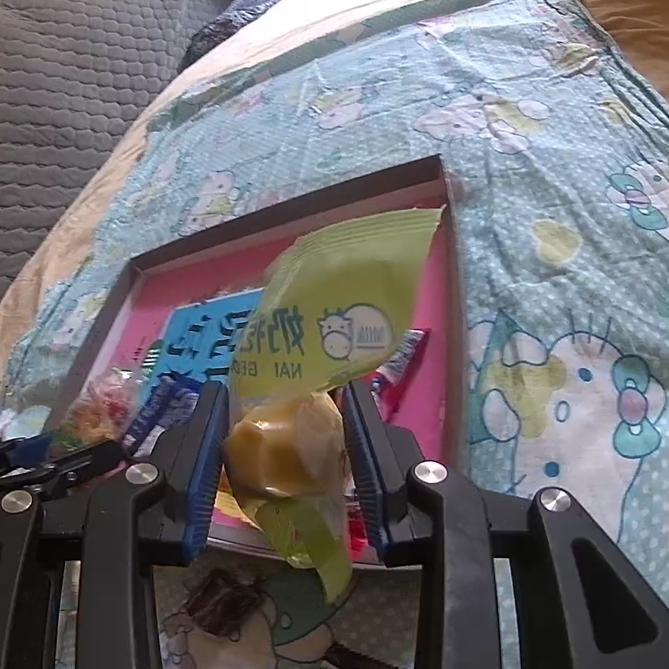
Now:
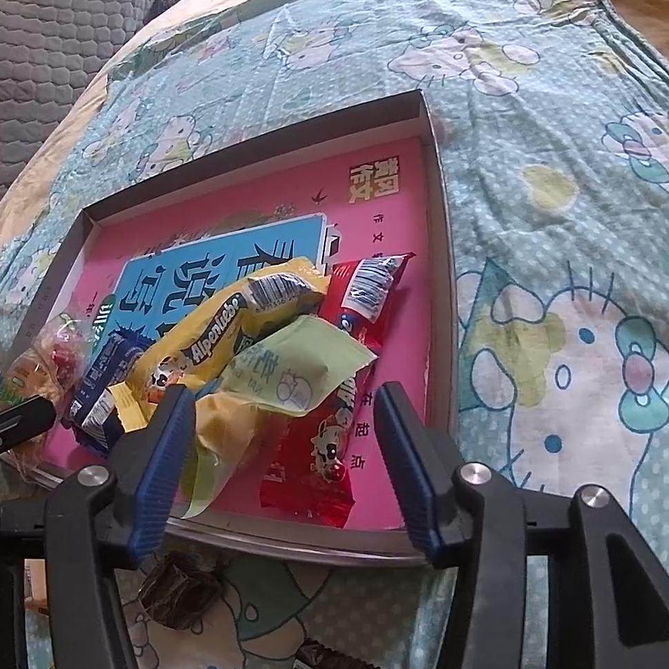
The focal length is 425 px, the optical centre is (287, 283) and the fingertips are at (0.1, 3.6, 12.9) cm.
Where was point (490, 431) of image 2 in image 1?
[497, 459]
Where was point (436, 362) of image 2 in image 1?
[450, 401]
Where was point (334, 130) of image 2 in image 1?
[363, 192]
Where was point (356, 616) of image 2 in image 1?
[377, 622]
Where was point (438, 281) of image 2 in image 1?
[453, 329]
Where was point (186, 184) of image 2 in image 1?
[227, 240]
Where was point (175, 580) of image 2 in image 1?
[218, 591]
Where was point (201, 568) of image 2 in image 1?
[241, 582]
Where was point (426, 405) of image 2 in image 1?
[441, 437]
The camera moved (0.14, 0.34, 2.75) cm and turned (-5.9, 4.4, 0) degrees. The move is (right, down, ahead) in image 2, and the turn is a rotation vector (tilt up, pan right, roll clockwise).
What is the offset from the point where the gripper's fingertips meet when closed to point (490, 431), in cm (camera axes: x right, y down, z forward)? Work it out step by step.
In image 1: (497, 459)
Lens distortion: too large to triangulate
Depth ≈ 13.1 cm
Right of the camera ≈ 7.1 cm
Down from the camera ≈ 5.2 cm
From the fingertips = (right, down, depth) - fingertips = (7.1, 5.2, 13.1) - (0.1, 3.6, 12.9) = (7.0, 1.6, 0.2) cm
Between the fingers? no
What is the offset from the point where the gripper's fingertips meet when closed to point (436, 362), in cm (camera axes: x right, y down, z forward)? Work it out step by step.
In image 1: (450, 401)
Lens distortion: too large to triangulate
Depth ≈ 14.5 cm
Right of the camera ≈ 5.4 cm
Down from the camera ≈ 2.8 cm
From the fingertips = (right, down, depth) - fingertips = (5.4, 2.8, 14.5) - (0.1, 3.6, 12.9) = (5.3, -0.8, 1.6) cm
Between the fingers? no
